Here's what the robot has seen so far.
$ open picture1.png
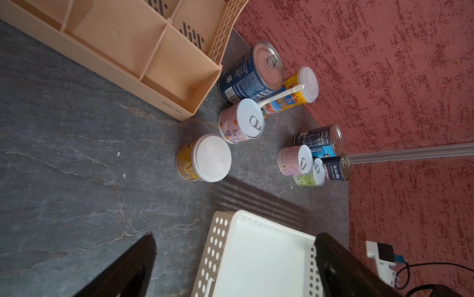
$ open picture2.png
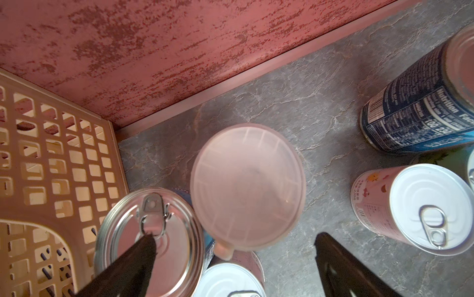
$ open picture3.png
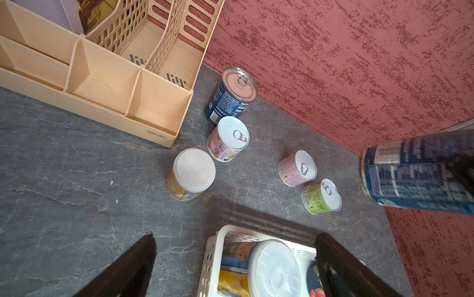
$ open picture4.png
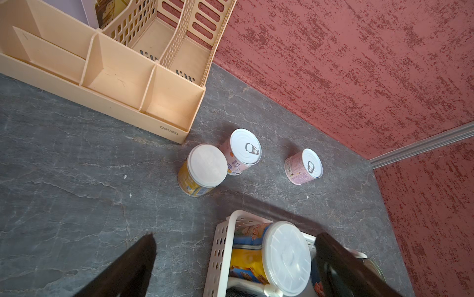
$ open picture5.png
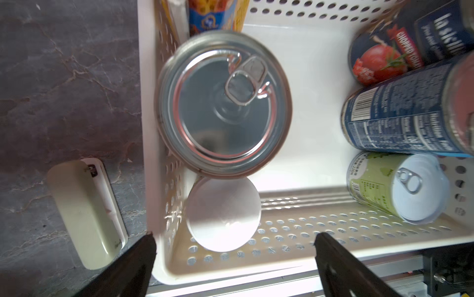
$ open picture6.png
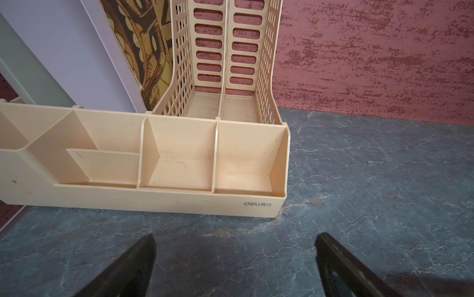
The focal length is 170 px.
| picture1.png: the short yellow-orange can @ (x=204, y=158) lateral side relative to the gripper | left |
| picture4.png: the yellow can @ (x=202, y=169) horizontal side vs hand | left |
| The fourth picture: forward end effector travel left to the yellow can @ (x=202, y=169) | 14.8 centimetres |
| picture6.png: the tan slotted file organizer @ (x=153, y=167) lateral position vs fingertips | left: 10.4 centimetres |
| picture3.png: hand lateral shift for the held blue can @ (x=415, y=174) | right: 19.8 centimetres |
